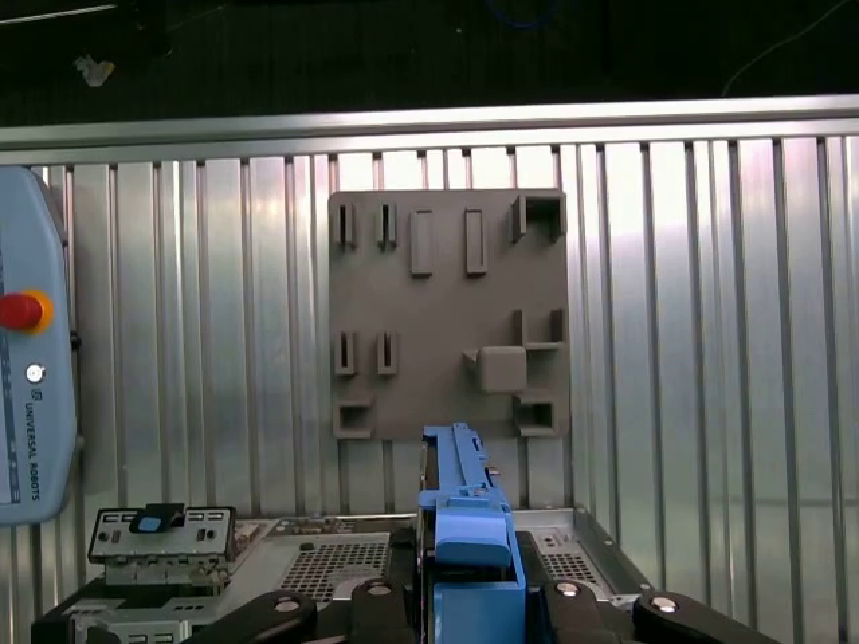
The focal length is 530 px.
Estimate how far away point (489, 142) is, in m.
0.469
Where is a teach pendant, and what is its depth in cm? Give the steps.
Position in the image: (27, 389)
Endpoints: (38, 177), (38, 523)
Size in the image = 523 - 177 = 346 px
Actual size ~ 28.5 cm
Distance = focal length * actual size / size in the image = 530 * 28.5 / 346 = 43.7 cm
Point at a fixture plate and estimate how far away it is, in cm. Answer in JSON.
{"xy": [450, 315], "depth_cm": 45.9}
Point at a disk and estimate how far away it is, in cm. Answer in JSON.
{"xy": [463, 498], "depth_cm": 13.3}
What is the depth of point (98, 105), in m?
1.292
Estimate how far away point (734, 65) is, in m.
1.302
